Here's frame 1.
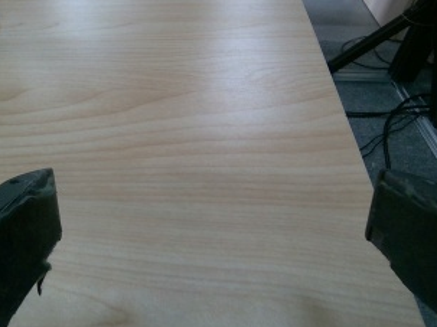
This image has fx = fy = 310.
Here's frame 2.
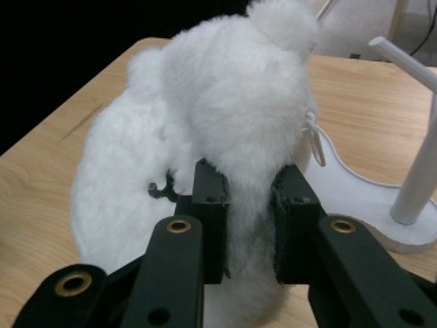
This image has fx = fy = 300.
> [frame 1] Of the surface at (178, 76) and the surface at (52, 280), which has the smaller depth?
surface at (52, 280)
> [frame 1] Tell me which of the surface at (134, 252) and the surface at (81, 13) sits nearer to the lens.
surface at (134, 252)
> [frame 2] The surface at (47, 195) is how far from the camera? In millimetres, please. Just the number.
358
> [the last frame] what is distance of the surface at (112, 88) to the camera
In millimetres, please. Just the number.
490
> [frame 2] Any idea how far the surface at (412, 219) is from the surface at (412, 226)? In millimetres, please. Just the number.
7
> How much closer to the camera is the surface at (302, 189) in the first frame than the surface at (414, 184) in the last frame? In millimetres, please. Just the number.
57
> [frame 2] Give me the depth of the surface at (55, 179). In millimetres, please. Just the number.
374
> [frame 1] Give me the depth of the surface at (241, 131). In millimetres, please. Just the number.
176
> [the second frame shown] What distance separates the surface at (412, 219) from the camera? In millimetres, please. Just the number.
237
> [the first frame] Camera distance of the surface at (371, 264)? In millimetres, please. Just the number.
129
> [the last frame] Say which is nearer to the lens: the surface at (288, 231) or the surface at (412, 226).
surface at (288, 231)
